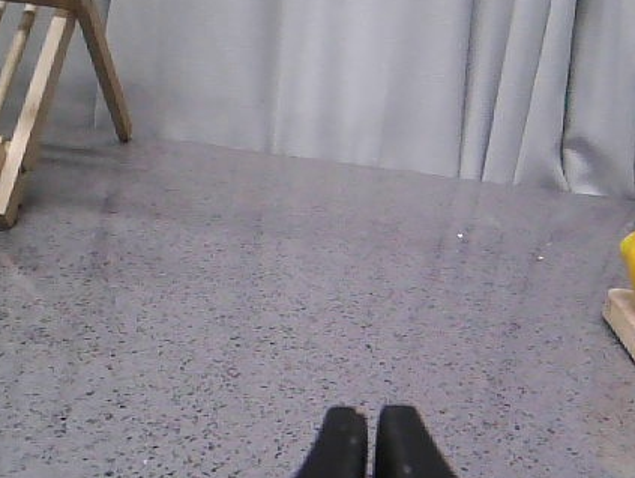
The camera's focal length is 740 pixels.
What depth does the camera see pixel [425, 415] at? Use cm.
31.3

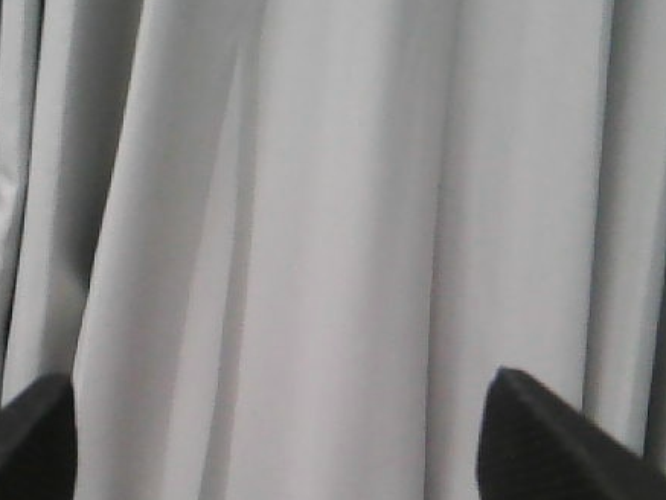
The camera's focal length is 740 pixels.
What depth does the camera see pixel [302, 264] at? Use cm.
61.1

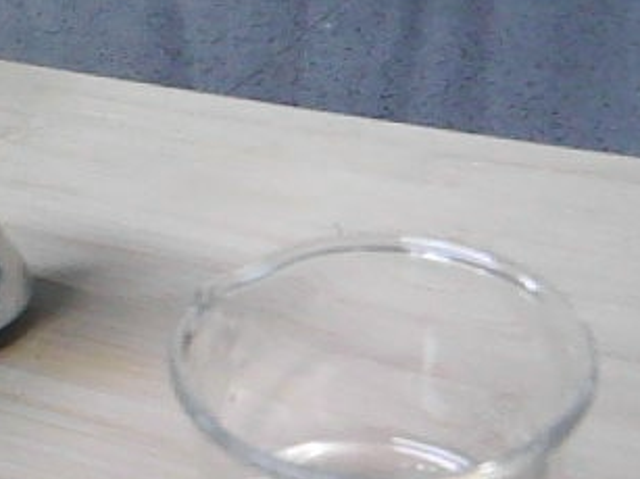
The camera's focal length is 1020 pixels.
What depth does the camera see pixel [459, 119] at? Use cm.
36.6

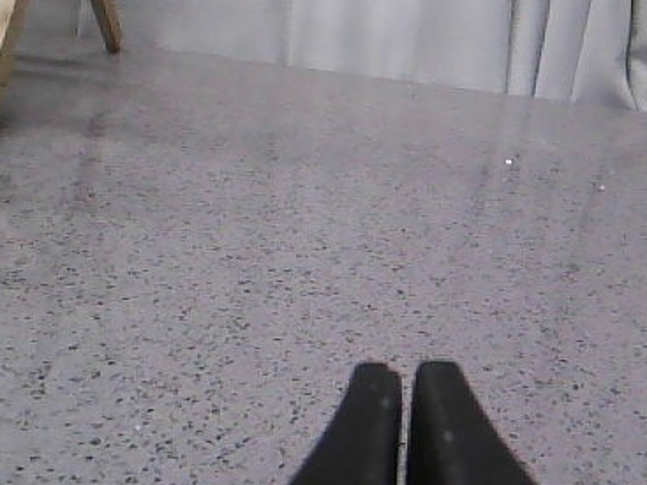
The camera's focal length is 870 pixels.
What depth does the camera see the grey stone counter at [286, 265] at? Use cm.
38.8

